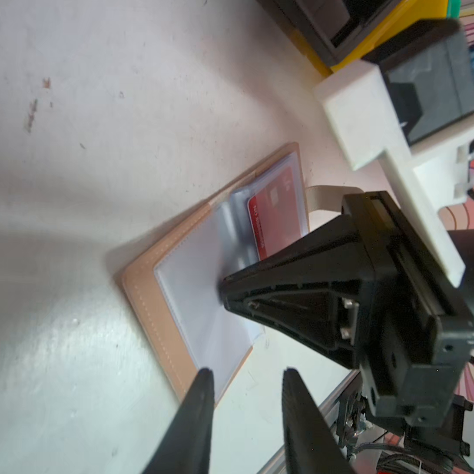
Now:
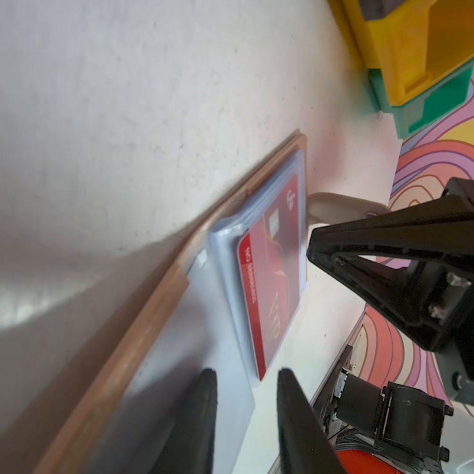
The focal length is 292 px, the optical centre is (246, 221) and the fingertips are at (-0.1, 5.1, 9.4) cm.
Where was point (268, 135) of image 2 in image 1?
[267, 142]
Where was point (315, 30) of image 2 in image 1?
[295, 75]
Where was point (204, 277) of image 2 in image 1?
[224, 216]
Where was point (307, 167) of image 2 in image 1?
[302, 164]
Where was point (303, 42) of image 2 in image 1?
[288, 84]
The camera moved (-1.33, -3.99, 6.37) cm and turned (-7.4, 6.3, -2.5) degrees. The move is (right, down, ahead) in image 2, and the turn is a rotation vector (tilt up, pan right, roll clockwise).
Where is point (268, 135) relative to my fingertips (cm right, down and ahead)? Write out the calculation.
In image 1: (267, 142)
Lens distortion: small
Without the rotation = (267, 142) rotated by (7.4, -6.3, 2.5) degrees = (239, 100)
Disparity in y = 100 - 135 = -35 px
Pixels from centre = 100 - 221 = -121 px
Depth = (focal length × move down - pixels from centre × move ahead) / disparity = (292 × (-3.99) - (-121) × 6.37) / (-35) = (-1165.08 - (-770.77)) / (-35) = -394.31 / (-35) = 11.3 cm
Right of the camera ≈ 0.8 cm
Down from the camera ≈ -3.1 cm
From the fingertips = (right, down, depth) - fingertips = (0.8, -3.1, 11.3) - (-0.1, 5.1, 9.4) = (0.9, -8.2, 1.9) cm
Between the fingers? no
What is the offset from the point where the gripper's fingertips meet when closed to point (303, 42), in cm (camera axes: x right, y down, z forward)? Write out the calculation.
In image 1: (288, 84)
Lens distortion: small
Without the rotation = (288, 84) rotated by (7.4, -6.3, 2.5) degrees = (265, 38)
Disparity in x = 265 - 303 = -38 px
Pixels from centre = 265 - 246 = 19 px
Depth = (focal length × move right - pixels from centre × move ahead) / disparity = (292 × (-1.33) - 19 × 6.37) / (-38) = (-388.36 - 121.03) / (-38) = -509.39 / (-38) = 13.4 cm
Right of the camera ≈ 2.6 cm
Down from the camera ≈ -7.7 cm
From the fingertips = (right, down, depth) - fingertips = (2.6, -7.7, 13.4) - (-0.1, 5.1, 9.4) = (2.7, -12.8, 4.0) cm
Between the fingers? no
